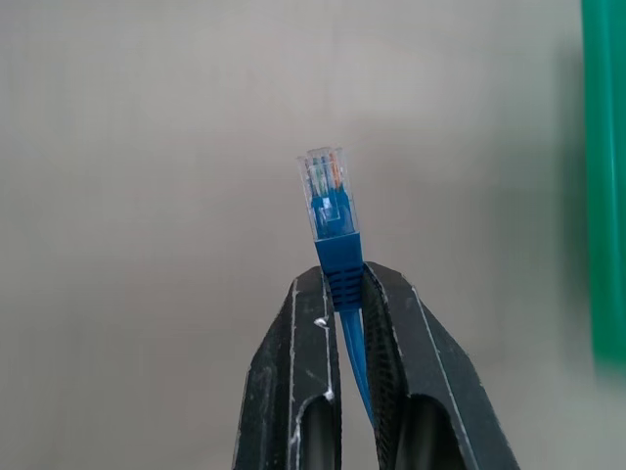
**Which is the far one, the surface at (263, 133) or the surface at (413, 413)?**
That would be the surface at (263, 133).

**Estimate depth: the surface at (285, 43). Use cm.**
Maybe 13.4 cm.

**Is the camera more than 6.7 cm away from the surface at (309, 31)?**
yes

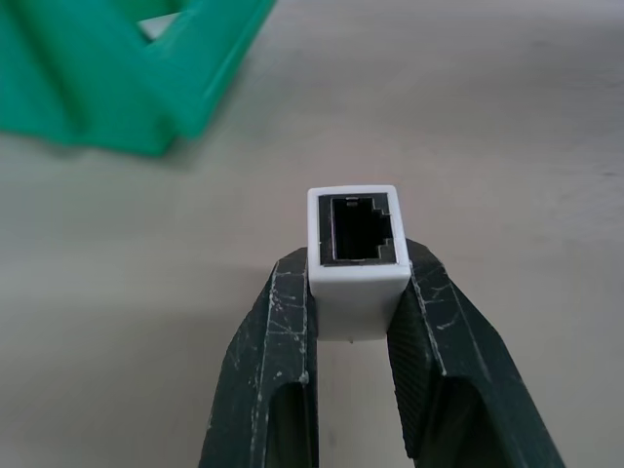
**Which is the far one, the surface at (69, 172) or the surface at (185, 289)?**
That would be the surface at (69, 172).

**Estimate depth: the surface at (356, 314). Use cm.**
Maybe 7.9 cm.

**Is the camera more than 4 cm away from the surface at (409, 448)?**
yes

